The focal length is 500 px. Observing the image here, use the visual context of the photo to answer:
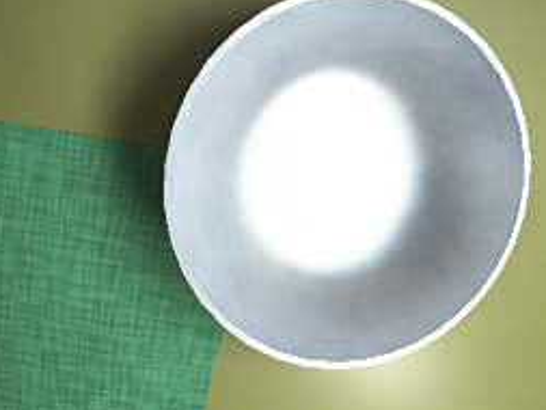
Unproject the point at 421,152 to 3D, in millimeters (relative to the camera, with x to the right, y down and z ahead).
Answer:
(75, -28, 244)

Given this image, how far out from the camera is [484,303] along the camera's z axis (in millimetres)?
286

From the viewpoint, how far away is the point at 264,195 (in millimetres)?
235

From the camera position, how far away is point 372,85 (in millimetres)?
231

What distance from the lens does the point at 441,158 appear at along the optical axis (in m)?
0.241

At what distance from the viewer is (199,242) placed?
20.3 cm

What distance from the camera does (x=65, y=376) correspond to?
23.9 cm

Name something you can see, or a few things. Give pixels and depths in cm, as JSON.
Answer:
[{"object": "bowl", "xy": [346, 175], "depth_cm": 24.1}]

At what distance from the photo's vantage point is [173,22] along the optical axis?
213mm

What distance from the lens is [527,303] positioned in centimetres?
29.4
